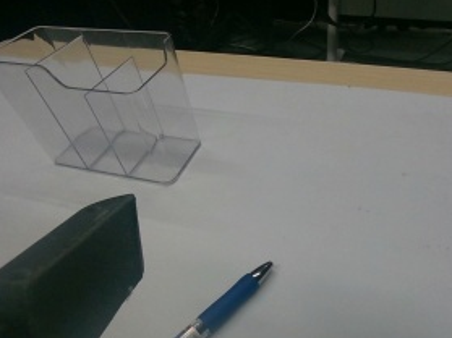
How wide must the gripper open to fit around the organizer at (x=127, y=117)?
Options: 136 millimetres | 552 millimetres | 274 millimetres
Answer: 136 millimetres
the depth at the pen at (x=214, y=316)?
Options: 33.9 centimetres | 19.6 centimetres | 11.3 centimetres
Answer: 19.6 centimetres
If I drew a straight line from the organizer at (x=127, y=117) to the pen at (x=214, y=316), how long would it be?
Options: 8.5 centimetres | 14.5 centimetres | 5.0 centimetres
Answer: 14.5 centimetres
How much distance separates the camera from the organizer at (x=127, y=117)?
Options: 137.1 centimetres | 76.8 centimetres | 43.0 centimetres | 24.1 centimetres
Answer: 24.1 centimetres
